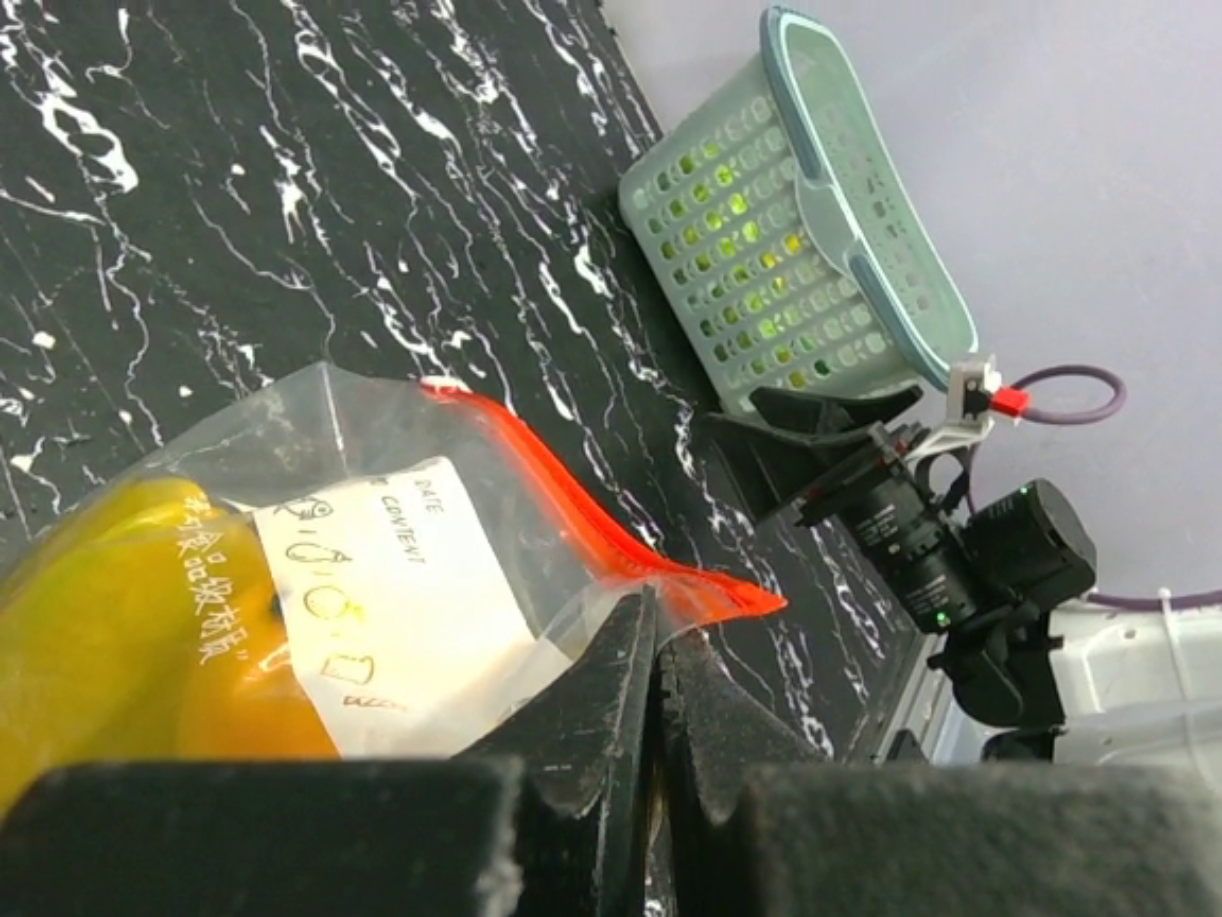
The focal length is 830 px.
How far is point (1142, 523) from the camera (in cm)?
76.6
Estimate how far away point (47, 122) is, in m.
0.32
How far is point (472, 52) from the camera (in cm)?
56.9
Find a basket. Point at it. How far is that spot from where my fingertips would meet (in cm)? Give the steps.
Where the fingertips would meet: at (653, 621), depth ~ 14.9 cm
Basket: at (771, 213), depth ~ 57.3 cm
Forward = object depth - fingertip depth = 57.3 - 14.9 = 42.4 cm
Right of the fingertips ~ 7.6 cm
Down from the fingertips ~ -22.7 cm
Straight-line distance = sqrt(forward**2 + right**2 + down**2) = sqrt(42.4**2 + 7.6**2 + (-22.7)**2) = 48.7 cm
